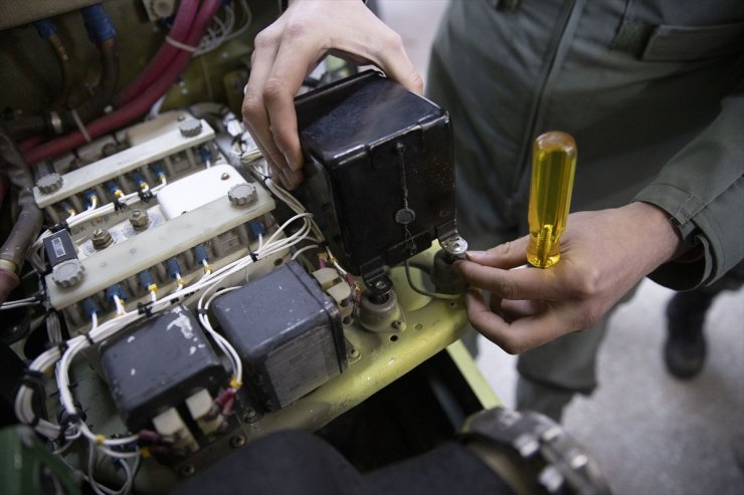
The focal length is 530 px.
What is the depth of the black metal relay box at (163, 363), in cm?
52.0
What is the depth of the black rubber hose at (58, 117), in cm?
86.5
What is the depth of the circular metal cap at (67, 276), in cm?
61.6
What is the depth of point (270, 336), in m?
0.564
